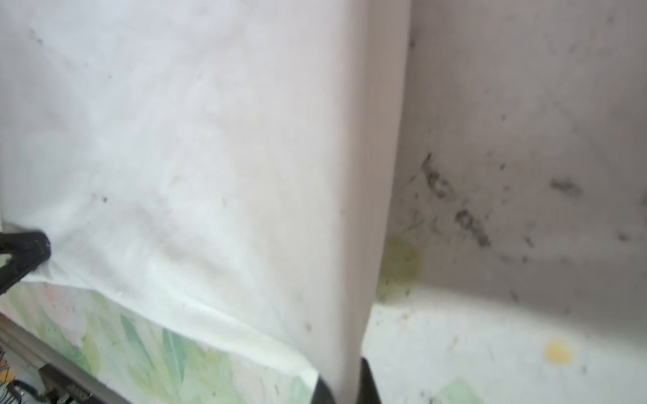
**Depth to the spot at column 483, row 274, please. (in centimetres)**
10.0 centimetres

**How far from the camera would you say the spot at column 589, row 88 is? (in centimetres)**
7.1 centimetres

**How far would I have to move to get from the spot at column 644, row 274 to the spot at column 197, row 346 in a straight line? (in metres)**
0.223 metres

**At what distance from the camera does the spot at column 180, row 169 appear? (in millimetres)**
125 millimetres

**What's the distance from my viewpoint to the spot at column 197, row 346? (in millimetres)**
217 millimetres

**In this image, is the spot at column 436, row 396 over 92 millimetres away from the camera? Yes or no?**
yes

